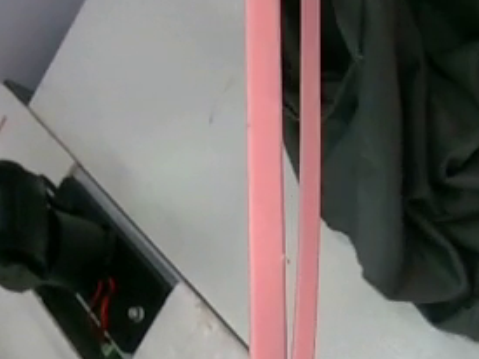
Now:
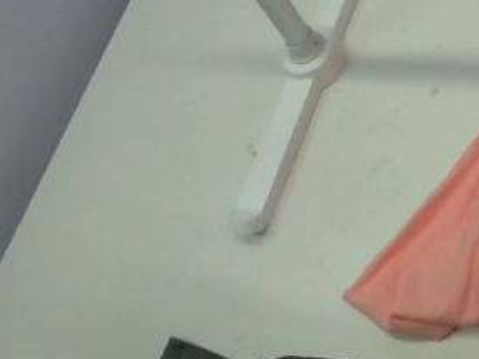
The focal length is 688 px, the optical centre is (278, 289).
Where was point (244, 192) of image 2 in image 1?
out of view
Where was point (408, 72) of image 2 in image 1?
out of view
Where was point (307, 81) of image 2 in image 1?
out of view
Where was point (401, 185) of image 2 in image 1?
out of view
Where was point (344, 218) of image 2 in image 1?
out of view
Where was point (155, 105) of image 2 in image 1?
out of view
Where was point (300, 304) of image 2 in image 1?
out of view
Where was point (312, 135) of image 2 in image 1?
out of view
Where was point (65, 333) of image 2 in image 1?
out of view
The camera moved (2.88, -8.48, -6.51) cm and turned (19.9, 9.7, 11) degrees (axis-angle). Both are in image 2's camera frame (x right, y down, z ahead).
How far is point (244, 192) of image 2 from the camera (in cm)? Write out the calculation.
In image 1: out of view, so can't triangulate
Depth by eye ≈ 62.6 cm
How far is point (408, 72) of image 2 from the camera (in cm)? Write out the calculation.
In image 1: out of view, so can't triangulate
Depth by eye ≈ 60.4 cm
